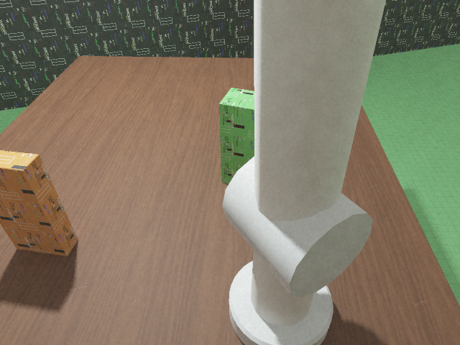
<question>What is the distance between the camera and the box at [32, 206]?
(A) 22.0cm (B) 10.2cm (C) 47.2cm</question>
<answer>C</answer>
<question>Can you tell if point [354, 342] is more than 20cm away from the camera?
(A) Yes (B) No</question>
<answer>A</answer>
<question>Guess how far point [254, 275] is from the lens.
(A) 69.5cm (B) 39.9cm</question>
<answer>B</answer>
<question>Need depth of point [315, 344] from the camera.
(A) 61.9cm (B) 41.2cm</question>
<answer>B</answer>
